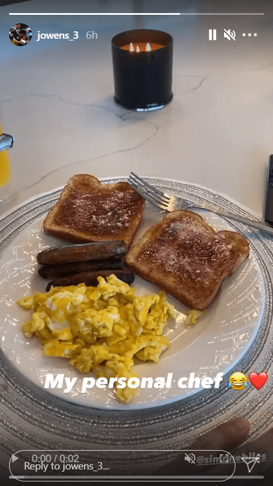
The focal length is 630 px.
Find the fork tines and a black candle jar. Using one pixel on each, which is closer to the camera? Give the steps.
Fork tines: pixel (149, 191), depth ≈ 72.0 cm
Black candle jar: pixel (142, 69), depth ≈ 87.0 cm
Comparison: 72.0 < 87.0
Closer: fork tines
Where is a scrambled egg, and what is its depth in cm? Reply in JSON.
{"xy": [100, 327], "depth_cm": 53.5}
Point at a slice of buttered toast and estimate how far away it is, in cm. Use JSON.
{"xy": [187, 257], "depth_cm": 63.8}
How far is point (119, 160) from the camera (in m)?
0.853
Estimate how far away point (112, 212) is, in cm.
69.9
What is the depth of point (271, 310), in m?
0.614
